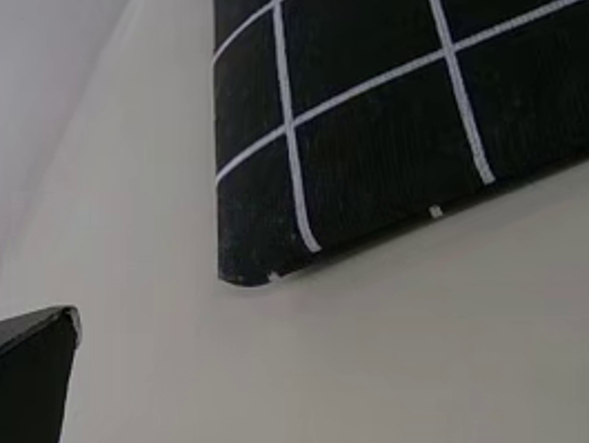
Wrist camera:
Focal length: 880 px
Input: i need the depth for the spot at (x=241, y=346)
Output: It's about 176 mm away.
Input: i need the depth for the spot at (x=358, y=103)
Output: It's about 188 mm away.
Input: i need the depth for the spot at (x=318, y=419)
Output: It's about 156 mm away.
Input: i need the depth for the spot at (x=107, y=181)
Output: It's about 238 mm away.
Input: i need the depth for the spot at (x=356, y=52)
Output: It's about 196 mm away.
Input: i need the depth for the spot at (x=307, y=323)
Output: It's about 170 mm away.
